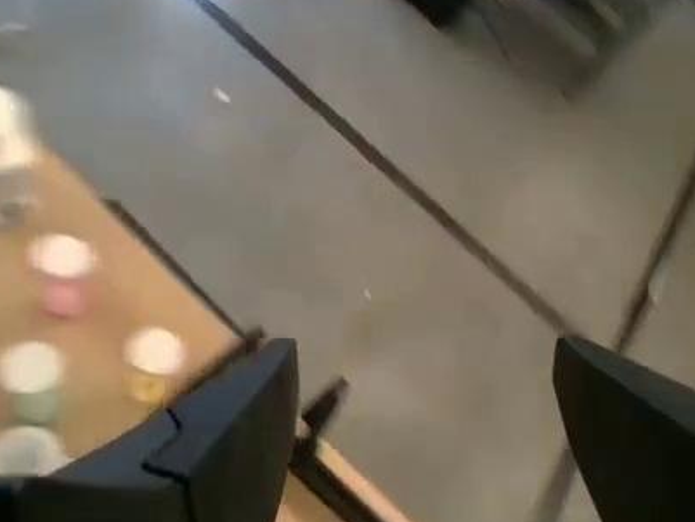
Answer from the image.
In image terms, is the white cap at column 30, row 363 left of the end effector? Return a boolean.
true

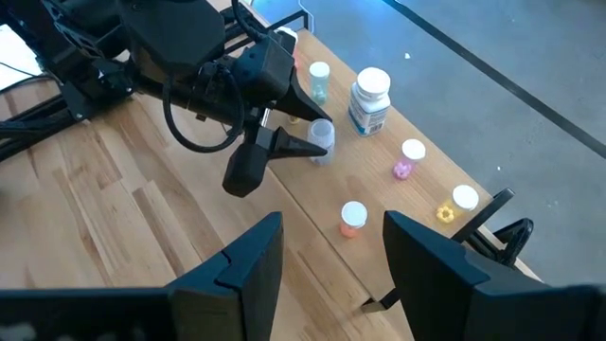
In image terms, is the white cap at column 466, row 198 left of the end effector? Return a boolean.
false

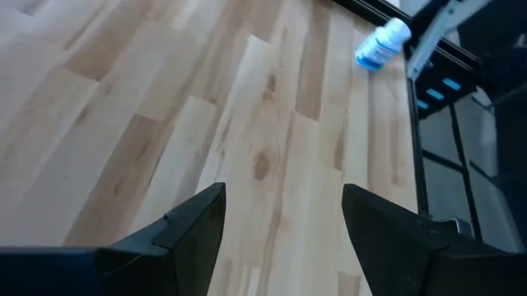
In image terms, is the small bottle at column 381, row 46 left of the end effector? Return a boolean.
false

